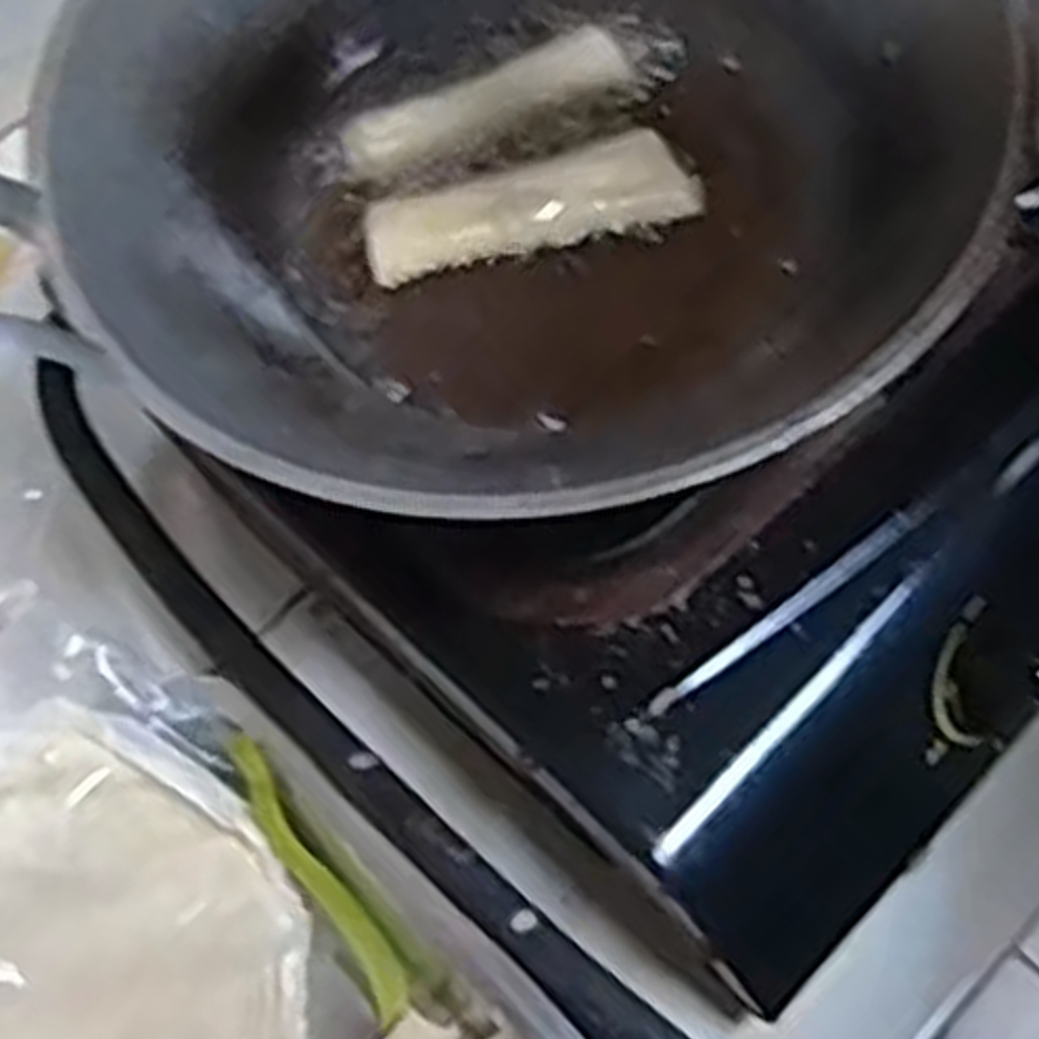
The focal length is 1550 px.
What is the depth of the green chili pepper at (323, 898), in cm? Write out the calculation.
Edges: (230, 735), (405, 1013)
Physical size ≈ 12.1 cm
Size in pixels = √((405 - 230)² + (1013 - 735)²) = 328 px
Depth = focal length × physical size / size in pixels = 1550 × 12.1 / 328 = 57.2 cm
